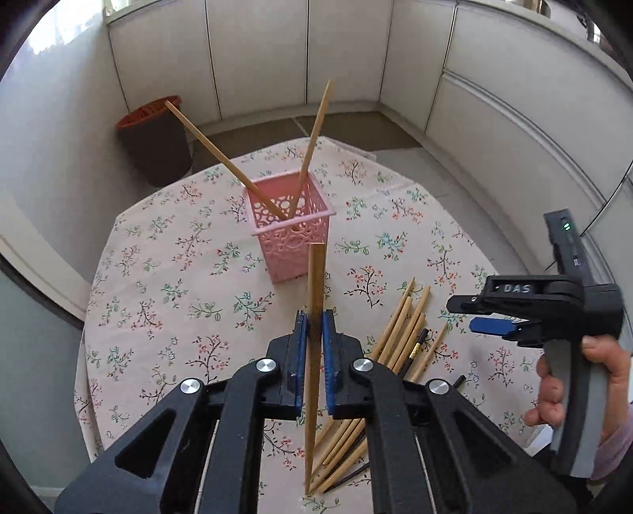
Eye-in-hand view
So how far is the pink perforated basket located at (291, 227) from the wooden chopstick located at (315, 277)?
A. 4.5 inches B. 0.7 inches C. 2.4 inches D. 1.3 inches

A

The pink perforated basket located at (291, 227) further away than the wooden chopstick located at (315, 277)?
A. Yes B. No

A

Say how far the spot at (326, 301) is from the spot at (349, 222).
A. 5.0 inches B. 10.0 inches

A

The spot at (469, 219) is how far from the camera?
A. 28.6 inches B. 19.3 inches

A

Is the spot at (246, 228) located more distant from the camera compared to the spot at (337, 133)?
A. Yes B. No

B

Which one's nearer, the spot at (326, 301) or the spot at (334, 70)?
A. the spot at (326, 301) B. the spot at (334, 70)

A

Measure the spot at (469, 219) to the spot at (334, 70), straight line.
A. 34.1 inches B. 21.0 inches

A

